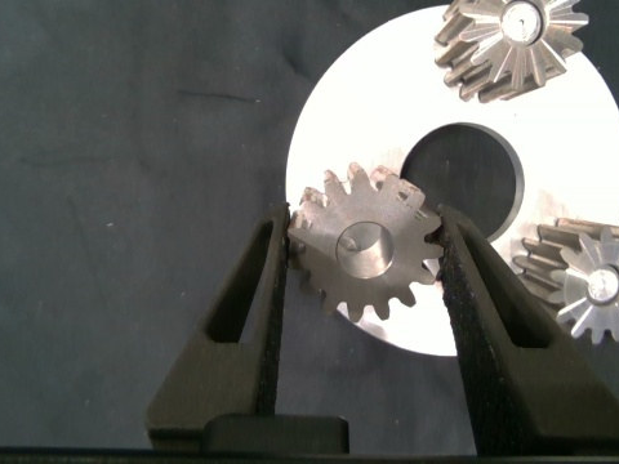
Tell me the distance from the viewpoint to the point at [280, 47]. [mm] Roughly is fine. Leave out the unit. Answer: 165
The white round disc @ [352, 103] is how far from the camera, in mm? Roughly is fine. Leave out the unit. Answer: 160
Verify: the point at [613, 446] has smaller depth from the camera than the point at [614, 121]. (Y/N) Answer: Y
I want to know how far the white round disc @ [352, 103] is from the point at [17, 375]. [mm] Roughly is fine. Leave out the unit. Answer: 179
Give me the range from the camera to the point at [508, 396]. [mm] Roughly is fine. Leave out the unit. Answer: 68
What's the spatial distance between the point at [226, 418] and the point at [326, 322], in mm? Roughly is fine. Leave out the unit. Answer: 118
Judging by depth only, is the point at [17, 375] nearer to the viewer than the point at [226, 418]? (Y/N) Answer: N
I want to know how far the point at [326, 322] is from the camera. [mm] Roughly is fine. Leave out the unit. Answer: 178
